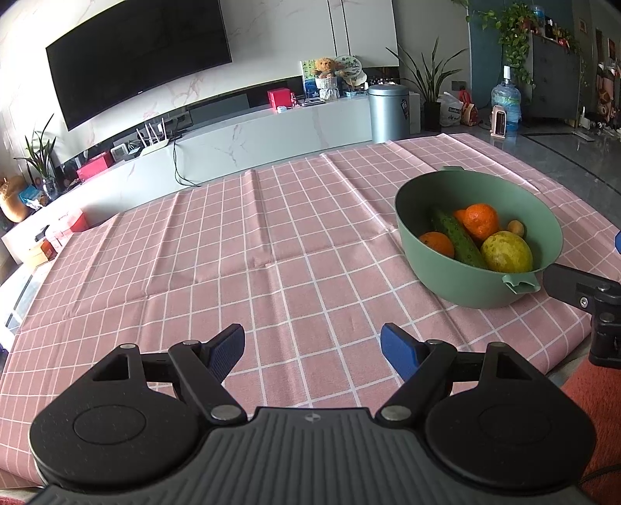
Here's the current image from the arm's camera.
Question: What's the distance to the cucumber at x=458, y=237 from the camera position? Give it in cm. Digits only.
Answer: 28.4

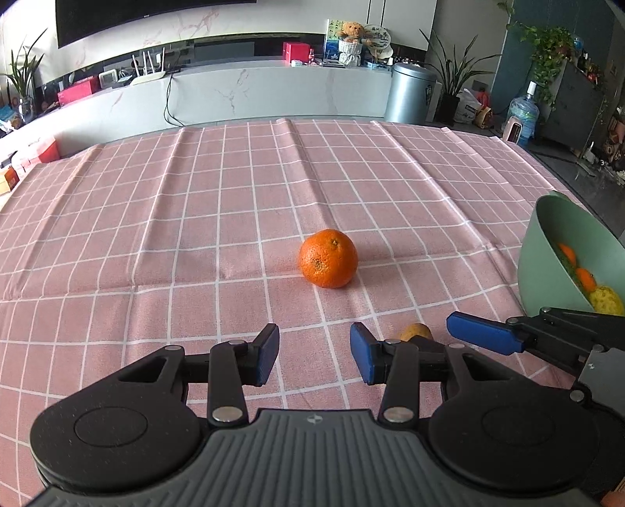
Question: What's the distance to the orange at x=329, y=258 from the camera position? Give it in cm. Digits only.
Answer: 21.2

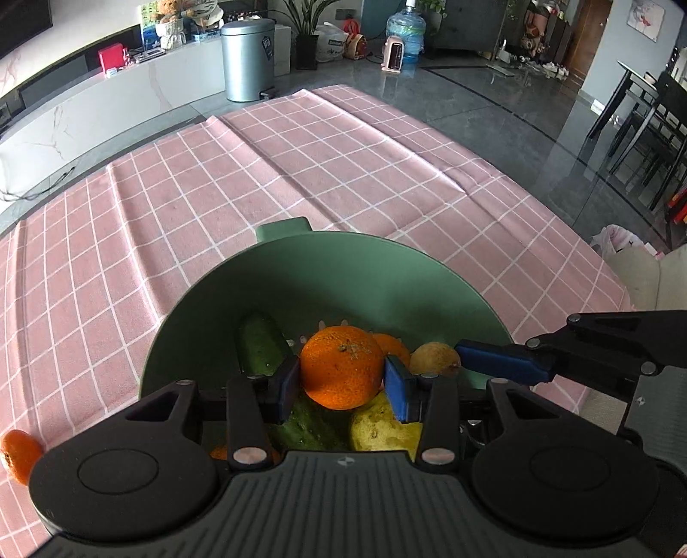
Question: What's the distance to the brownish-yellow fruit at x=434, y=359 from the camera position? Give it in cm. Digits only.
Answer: 16.0

